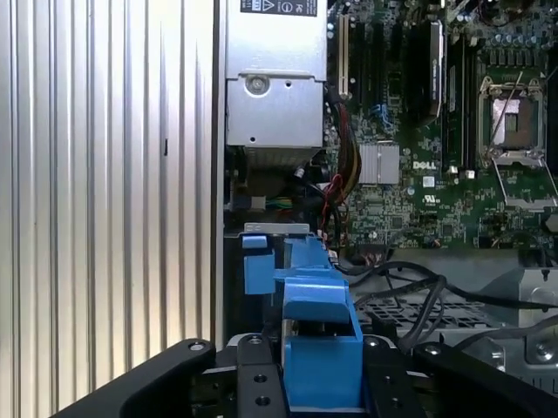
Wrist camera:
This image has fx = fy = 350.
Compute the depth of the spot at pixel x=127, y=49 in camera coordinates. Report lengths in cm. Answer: 37.3 centimeters
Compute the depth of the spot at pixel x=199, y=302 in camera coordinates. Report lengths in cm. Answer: 37.9 centimeters
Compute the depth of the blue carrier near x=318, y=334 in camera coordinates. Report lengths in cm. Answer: 11.0 centimeters
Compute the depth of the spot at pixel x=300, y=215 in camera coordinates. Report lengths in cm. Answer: 31.7 centimeters
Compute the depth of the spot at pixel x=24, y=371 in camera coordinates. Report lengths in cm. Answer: 36.5 centimeters
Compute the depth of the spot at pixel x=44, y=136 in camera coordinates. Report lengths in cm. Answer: 36.5 centimeters
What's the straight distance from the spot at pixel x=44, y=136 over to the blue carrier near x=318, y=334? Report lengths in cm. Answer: 38.5 centimeters
